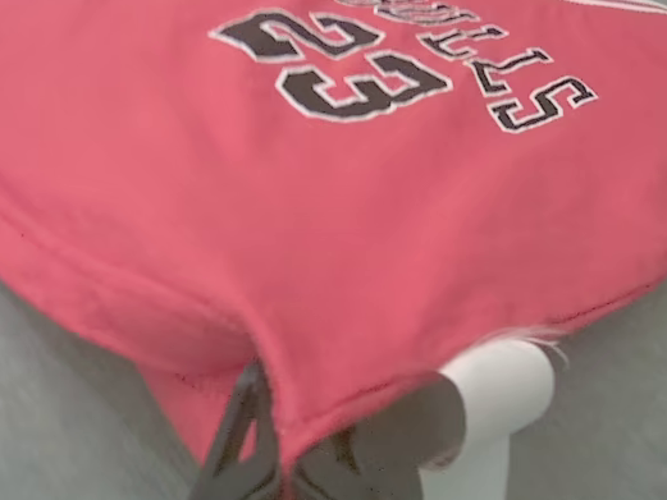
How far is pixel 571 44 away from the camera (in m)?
0.354

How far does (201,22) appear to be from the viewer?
29.5 cm

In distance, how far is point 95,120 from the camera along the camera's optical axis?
22.3 cm

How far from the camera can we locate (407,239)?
20.7cm

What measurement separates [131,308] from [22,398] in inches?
1.46

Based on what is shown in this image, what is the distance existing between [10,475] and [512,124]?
0.768 ft

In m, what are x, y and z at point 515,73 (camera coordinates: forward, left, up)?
(0.318, -0.086, 0.083)

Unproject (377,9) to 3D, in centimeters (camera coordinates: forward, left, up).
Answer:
(34.5, -2.2, 12.4)

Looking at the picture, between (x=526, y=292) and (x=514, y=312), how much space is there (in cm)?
1.2

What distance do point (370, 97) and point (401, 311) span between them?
120 millimetres

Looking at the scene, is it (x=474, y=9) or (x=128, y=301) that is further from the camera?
(x=474, y=9)

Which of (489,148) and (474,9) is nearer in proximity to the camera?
(489,148)

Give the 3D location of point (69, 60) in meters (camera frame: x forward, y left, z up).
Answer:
(0.254, 0.106, 0.076)

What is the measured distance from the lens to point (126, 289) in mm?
155

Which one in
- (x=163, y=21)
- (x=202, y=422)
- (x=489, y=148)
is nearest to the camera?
(x=202, y=422)

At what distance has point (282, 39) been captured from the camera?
29.5 cm

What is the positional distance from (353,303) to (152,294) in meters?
0.057

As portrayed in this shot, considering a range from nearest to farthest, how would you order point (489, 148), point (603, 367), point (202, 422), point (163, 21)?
point (202, 422) → point (603, 367) → point (489, 148) → point (163, 21)

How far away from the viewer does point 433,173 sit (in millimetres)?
239

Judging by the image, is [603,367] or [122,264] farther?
[603,367]

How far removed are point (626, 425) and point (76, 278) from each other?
170mm

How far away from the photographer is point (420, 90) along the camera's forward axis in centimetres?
28.4

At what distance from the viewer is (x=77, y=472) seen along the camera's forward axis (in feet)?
0.465
